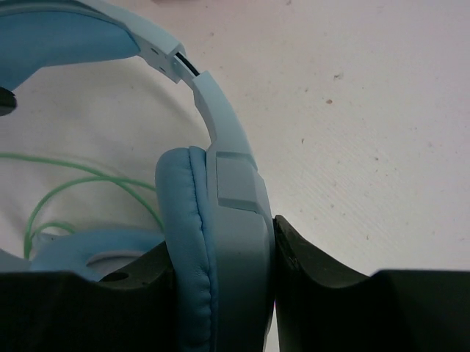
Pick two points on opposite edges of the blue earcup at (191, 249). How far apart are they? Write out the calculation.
Physical size: about 1.4 cm
Edge pixels: (168, 252), (213, 248)
Size in pixels = sqrt((213 - 168)^2 + (252 - 248)^2) = 45 px
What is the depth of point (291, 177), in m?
0.263
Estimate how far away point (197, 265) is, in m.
0.087
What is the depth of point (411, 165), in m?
0.272
